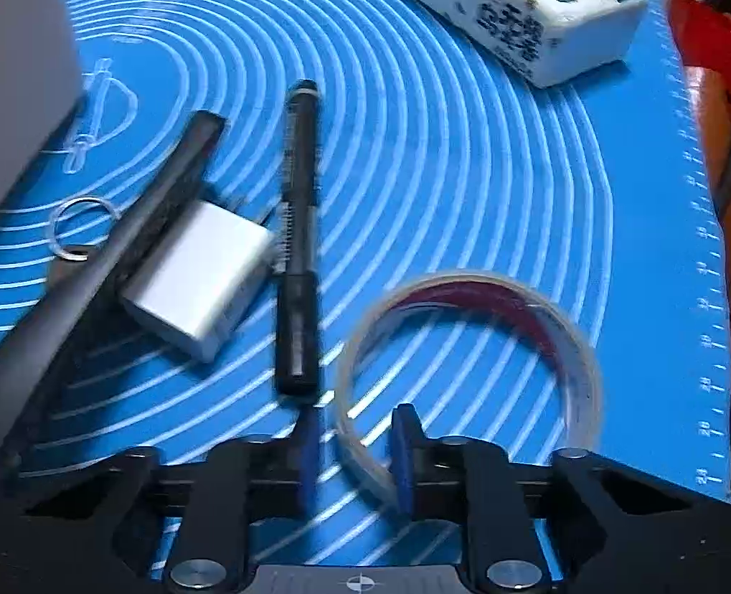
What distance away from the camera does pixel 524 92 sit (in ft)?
0.86

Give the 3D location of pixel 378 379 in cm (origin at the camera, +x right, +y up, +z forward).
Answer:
(0.4, -2.8, 18.0)

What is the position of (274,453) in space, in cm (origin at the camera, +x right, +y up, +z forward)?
(-1.7, -3.0, 9.8)

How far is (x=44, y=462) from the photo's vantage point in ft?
0.51

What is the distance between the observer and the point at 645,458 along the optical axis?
0.560 feet

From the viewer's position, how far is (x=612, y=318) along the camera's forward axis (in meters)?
0.20

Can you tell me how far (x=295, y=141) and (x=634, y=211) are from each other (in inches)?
6.16

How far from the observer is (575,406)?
0.565ft

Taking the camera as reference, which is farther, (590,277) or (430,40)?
(430,40)

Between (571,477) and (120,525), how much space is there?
71 mm

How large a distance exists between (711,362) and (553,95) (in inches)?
6.28

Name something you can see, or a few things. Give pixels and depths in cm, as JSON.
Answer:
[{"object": "blue mat", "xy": [435, 135], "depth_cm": 23.8}]

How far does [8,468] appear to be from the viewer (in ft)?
0.40

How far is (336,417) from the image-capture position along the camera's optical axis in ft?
0.56

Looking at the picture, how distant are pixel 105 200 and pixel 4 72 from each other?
0.07 meters

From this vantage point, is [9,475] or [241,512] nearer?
[241,512]

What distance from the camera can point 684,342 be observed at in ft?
0.64

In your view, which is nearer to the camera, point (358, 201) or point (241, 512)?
point (241, 512)
